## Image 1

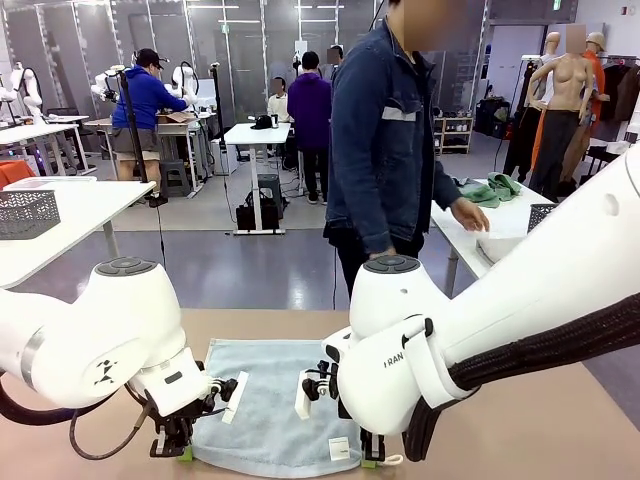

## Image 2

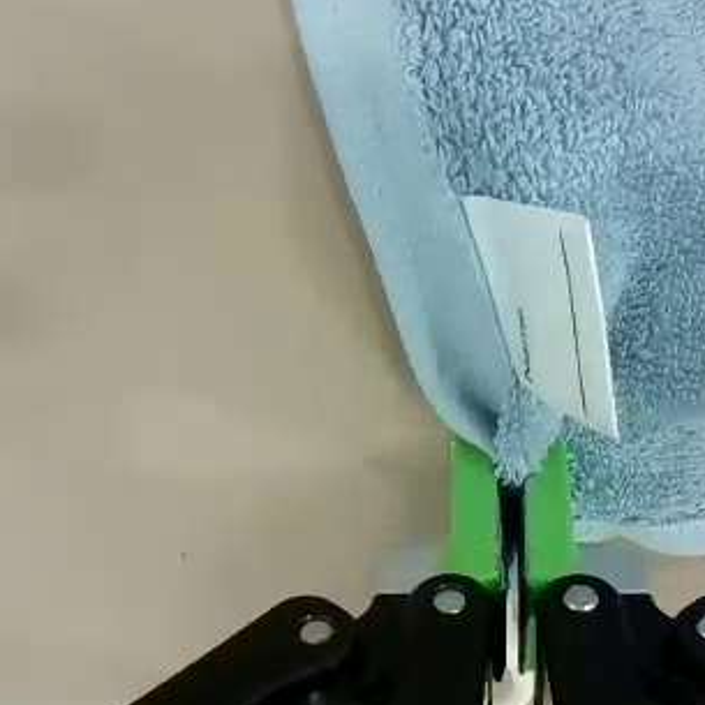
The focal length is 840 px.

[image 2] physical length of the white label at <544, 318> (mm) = 39
